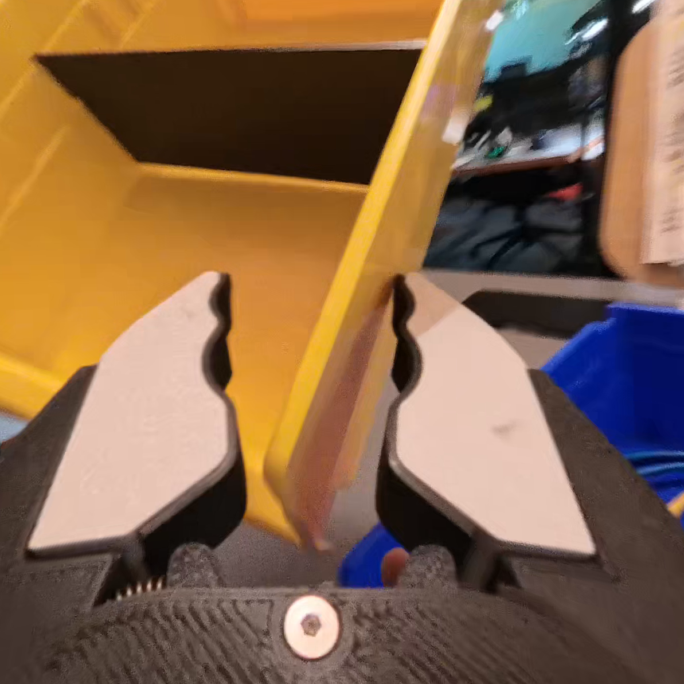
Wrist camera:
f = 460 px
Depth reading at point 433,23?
Approximately 244 mm.

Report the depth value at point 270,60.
Approximately 161 mm.

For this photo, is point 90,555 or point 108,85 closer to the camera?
Point 90,555, I think.

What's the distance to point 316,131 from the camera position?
About 188 mm.

